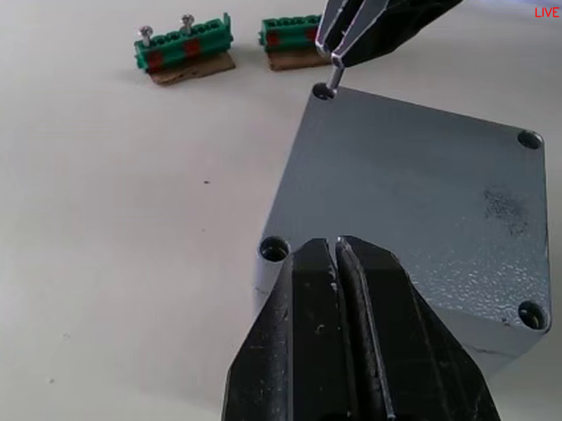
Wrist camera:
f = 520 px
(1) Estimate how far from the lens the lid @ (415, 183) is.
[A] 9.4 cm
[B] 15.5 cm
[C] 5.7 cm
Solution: B
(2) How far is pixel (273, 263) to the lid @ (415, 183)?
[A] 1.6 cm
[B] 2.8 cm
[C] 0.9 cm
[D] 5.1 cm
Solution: D
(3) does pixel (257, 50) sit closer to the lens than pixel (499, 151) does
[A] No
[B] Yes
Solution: A
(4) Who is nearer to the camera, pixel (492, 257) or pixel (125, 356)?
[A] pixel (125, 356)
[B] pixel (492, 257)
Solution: B
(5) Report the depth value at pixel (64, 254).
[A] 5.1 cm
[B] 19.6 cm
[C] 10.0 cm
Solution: B
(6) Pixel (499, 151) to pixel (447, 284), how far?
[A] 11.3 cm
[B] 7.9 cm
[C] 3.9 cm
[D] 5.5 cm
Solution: D
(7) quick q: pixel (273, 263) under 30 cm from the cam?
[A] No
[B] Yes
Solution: B
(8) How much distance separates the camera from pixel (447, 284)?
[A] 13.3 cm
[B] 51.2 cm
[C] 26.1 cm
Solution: A
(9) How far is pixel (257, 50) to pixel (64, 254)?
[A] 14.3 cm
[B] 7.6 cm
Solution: A
